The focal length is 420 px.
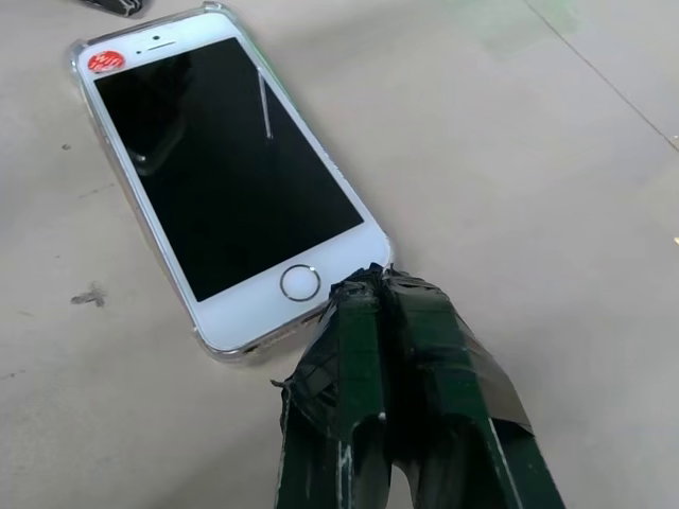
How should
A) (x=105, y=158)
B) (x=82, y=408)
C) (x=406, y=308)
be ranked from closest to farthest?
(x=406, y=308), (x=82, y=408), (x=105, y=158)

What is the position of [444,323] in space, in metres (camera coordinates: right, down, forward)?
(0.017, 0.011, 0.067)

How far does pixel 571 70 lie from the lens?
5.93 inches

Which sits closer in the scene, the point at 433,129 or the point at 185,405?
the point at 185,405

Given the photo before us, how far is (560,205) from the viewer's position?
126 mm

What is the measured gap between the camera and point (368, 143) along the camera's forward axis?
127 millimetres

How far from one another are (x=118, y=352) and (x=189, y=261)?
0.087ft

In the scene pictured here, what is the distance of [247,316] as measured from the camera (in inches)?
3.92

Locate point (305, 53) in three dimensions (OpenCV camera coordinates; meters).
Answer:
(-0.010, -0.067, 0.139)

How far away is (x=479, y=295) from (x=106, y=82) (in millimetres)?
125

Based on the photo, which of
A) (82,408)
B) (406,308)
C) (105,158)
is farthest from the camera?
(105,158)

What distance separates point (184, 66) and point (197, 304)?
0.08 metres

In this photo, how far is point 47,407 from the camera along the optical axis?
0.298 feet

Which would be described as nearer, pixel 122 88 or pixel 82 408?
pixel 82 408

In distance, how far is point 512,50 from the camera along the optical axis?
15.1 centimetres

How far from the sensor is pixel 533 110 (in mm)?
141

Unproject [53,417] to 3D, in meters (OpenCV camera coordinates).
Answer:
(-0.062, 0.036, 0.090)

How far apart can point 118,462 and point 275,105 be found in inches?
3.99

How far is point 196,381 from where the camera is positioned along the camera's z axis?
3.81 inches

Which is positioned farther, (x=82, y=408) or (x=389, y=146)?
(x=389, y=146)

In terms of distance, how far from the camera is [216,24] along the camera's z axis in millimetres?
139

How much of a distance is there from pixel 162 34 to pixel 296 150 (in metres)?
0.06
